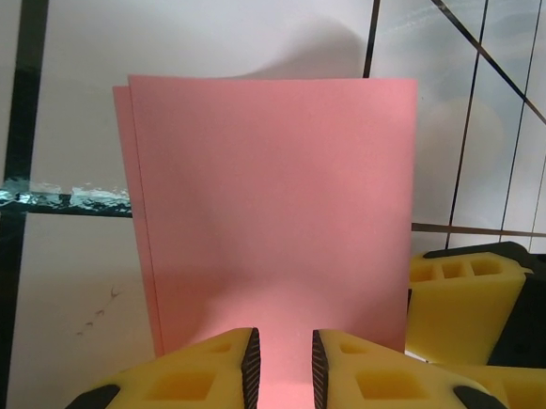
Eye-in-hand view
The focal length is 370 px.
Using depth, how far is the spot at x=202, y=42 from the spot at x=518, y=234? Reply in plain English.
Looks like 0.320m.
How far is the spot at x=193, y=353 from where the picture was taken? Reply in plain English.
Somewhere near 0.077m.
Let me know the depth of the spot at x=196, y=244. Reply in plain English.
The spot at x=196, y=244 sits about 0.094m away.
